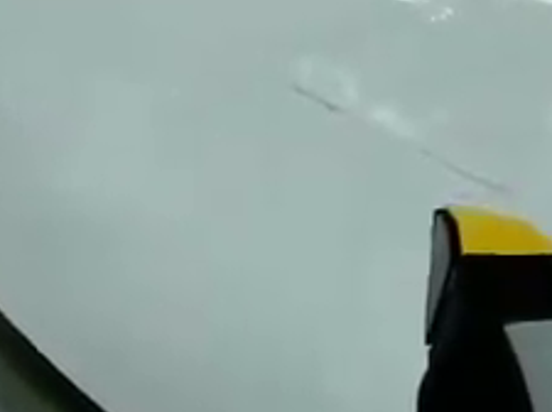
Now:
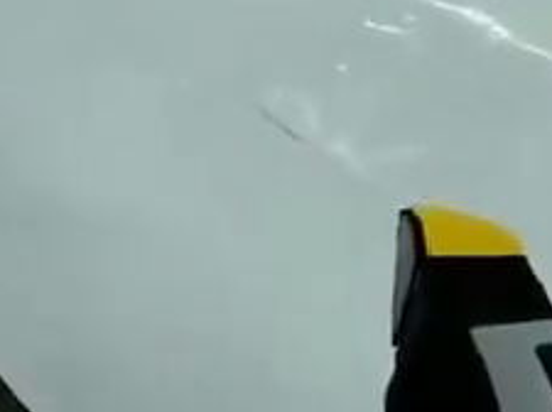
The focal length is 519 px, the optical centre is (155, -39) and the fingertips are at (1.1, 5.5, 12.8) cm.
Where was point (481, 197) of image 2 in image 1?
[519, 149]
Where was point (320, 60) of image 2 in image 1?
[343, 35]
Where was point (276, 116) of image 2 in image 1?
[310, 91]
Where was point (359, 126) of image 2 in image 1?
[394, 92]
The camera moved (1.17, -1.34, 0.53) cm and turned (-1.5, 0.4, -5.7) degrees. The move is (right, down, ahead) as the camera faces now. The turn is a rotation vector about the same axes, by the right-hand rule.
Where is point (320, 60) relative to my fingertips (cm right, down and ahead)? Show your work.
Match in image 1: (343, 35)
Lens distortion: small
Corrected for the turn = (343, 35) rotated by (1.5, -0.4, 5.7) degrees = (331, 39)
Parallax in y = 39 - 60 = -21 px
Pixels from centre = 39 - (-39) = 78 px
Depth = (focal length * move down - pixels from centre * move ahead) / parallax = (519 * (-1.34) - 78 * 0.53) / (-21) = (-695.46 - 41.34) / (-21) = -736.8 / (-21) = 35.1 cm
Right of the camera: about 11.6 cm
Down from the camera: about 7.0 cm
From the fingertips = (right, down, depth) - fingertips = (11.6, 7.0, 35.1) - (1.1, 5.5, 12.8) = (10.5, 1.5, 22.3) cm
Is that point where the fingertips would close? no
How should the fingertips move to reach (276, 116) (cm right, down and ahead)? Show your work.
Match in image 1: (310, 91)
Lens distortion: small
Corrected for the turn = (310, 91) rotated by (1.5, -0.4, 5.7) degrees = (292, 91)
Parallax in y = 91 - 116 = -25 px
Pixels from centre = 91 - (-39) = 130 px
Depth = (focal length * move down - pixels from centre * move ahead) / parallax = (519 * (-1.34) - 130 * 0.53) / (-25) = (-695.46 - 68.9) / (-25) = -764.36 / (-25) = 30.6 cm
Right of the camera: about 7.4 cm
Down from the camera: about 9.6 cm
From the fingertips = (right, down, depth) - fingertips = (7.4, 9.6, 30.6) - (1.1, 5.5, 12.8) = (6.3, 4.1, 17.8) cm
Is that point where the fingertips would close? no
